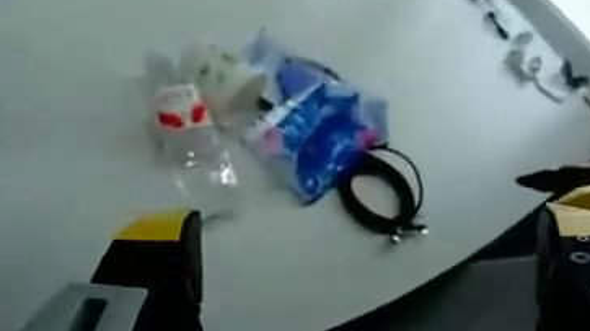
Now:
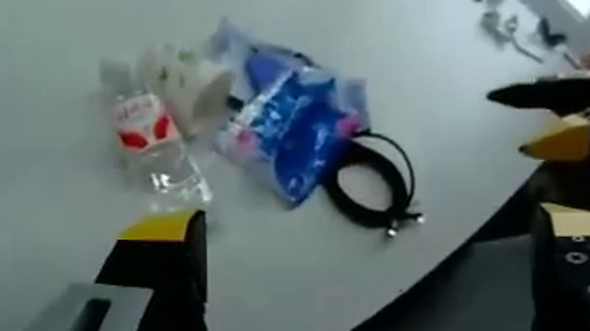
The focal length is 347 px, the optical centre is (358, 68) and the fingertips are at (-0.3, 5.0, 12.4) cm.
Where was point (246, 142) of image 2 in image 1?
[272, 140]
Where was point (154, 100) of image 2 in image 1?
[193, 90]
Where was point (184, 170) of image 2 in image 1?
[215, 154]
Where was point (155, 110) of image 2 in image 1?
[194, 98]
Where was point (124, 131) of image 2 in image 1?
[163, 111]
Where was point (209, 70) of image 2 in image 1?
[246, 72]
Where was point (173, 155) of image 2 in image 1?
[205, 140]
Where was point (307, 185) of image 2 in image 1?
[322, 186]
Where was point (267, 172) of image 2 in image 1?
[288, 168]
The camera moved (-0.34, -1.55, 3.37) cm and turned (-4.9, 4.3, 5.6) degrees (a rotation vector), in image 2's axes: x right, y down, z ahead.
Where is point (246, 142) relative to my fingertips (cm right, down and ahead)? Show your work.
In image 1: (272, 140)
Lens distortion: small
Corrected for the turn = (272, 140) rotated by (4.9, -4.3, -5.6) degrees = (251, 120)
Parallax in y = 120 − 142 = -22 px
Pixels from centre = 120 − 68 = 52 px
Depth = (focal length × move down − pixels from centre × move ahead) ÷ parallax = (347 × (-1.55) − 52 × 3.37) ÷ (-22) = (-537.85 − 175.24) ÷ (-22) = -713.09 ÷ (-22) = 32.4 cm
Right of the camera ≈ -11.0 cm
Down from the camera ≈ 7.3 cm
Offset = (right, down, depth) − fingertips = (-11.0, 7.3, 32.4) − (-0.3, 5.0, 12.4) = (-10.7, 2.3, 20.0) cm
Would the fingertips close on that exact spot? no
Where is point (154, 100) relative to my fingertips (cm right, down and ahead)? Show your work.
In image 1: (193, 90)
Lens distortion: noticeable, but triangulation still works here
Corrected for the turn = (193, 90) rotated by (4.9, -4.3, -5.6) degrees = (162, 78)
Parallax in y = 78 − 100 = -22 px
Pixels from centre = 78 − 68 = 10 px
Depth = (focal length × move down − pixels from centre × move ahead) ÷ parallax = (347 × (-1.55) − 10 × 3.37) ÷ (-22) = (-537.85 − 33.7) ÷ (-22) = -571.55 ÷ (-22) = 26.0 cm
Right of the camera ≈ -17.5 cm
Down from the camera ≈ 2.7 cm
Offset = (right, down, depth) − fingertips = (-17.5, 2.7, 26.0) − (-0.3, 5.0, 12.4) = (-17.2, -2.3, 13.6) cm
Would the fingertips close on that exact spot? no
